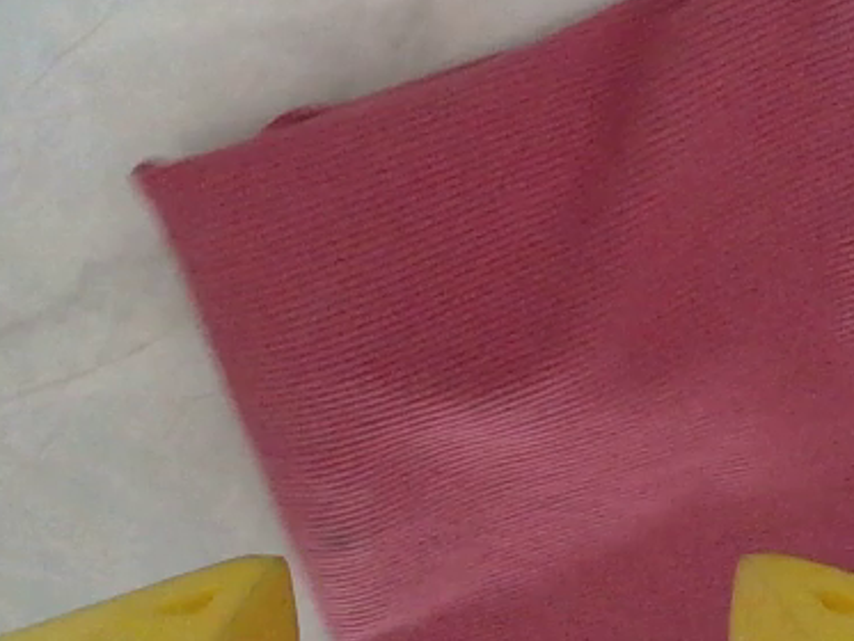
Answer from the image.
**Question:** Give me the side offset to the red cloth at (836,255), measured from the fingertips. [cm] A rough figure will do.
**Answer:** Estimate: 6cm to the right.

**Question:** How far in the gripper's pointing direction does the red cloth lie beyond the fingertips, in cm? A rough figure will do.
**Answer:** Around 8cm forward.

